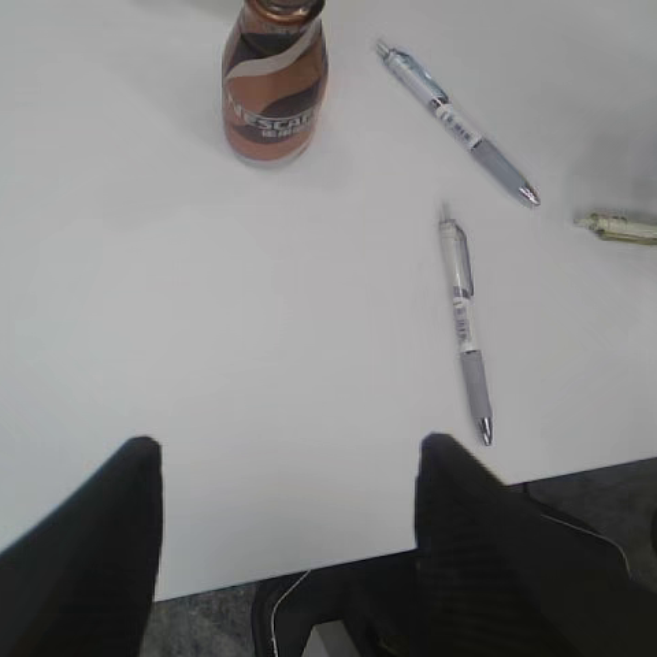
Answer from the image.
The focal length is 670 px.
To point straight at the pen at (401, 62), the robot's hand shifts in its camera picture up.
To reach the pen at (401, 62), the hand has to go right.
The horizontal offset in the image from the tool tip to the coffee bottle at (275, 48) is 0.5 cm to the left.
To be level with the coffee bottle at (275, 48), the gripper must still advance 23.7 cm.
Moving straight along its axis, the tool tip reaches the level of the pen at (401, 62) after 37.1 cm.
